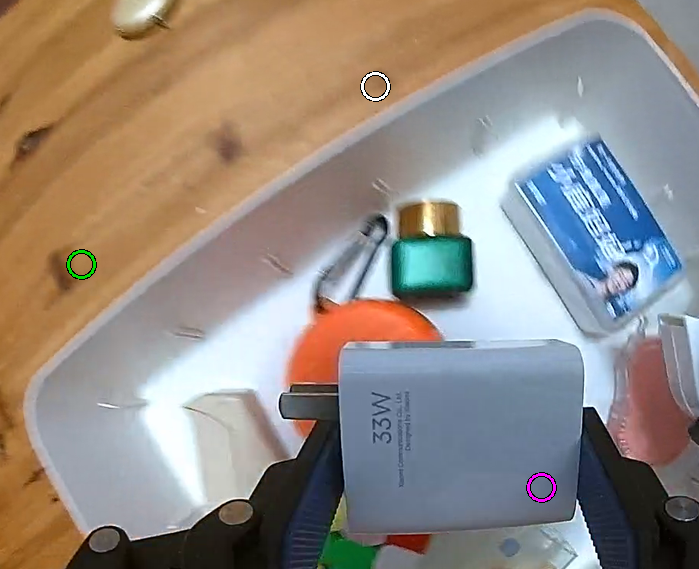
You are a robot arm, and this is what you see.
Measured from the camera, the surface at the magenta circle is 92 mm away.
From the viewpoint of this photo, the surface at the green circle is 260 mm away.
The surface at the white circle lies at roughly 250 mm from the camera.
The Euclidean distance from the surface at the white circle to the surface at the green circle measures 205 mm.
